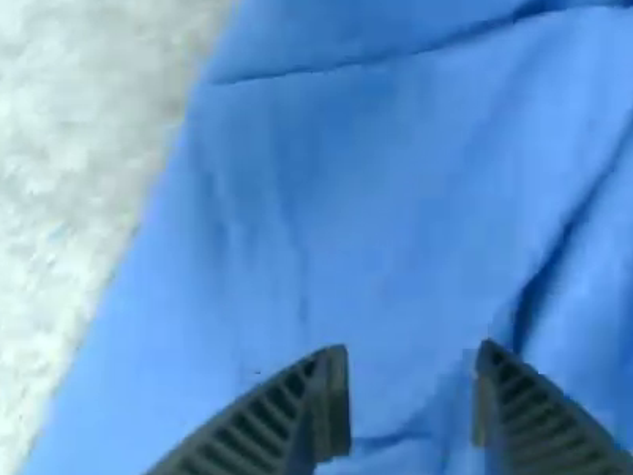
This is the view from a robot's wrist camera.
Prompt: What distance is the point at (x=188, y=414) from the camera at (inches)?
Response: 7.6 in, roughly.

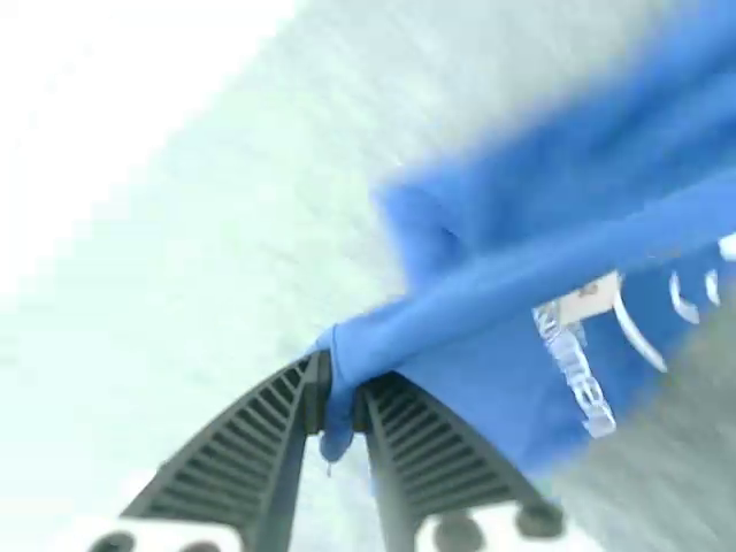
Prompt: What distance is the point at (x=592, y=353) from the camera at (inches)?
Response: 9.6 in, roughly.

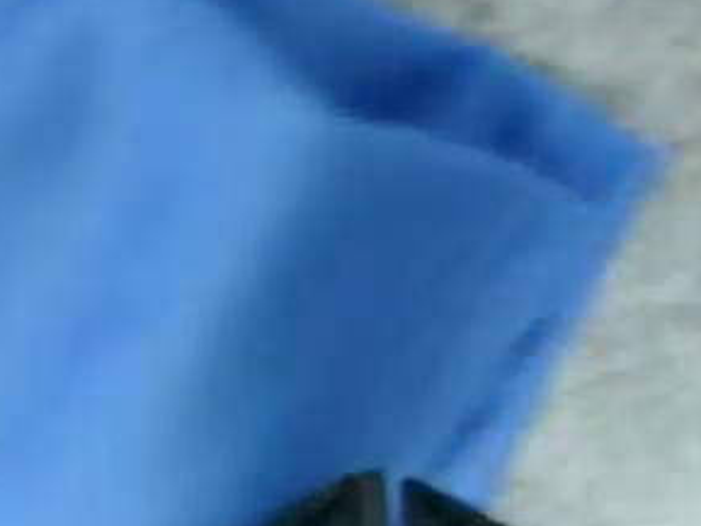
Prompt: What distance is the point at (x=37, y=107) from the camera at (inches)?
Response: 4.4 in, roughly.

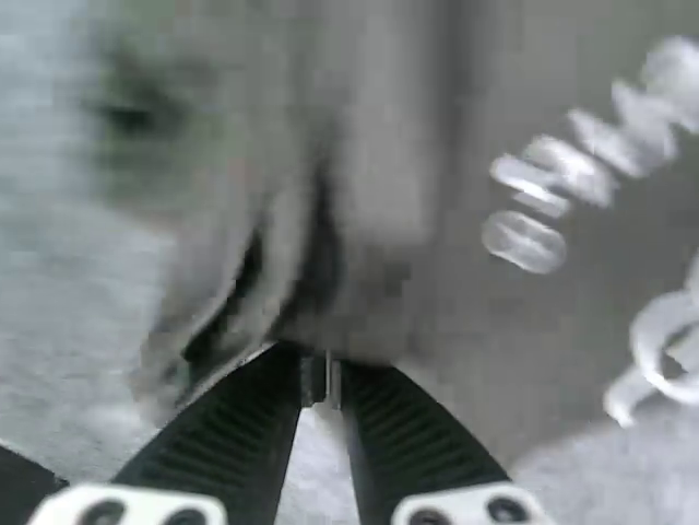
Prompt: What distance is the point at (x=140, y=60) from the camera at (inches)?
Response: 4.6 in, roughly.

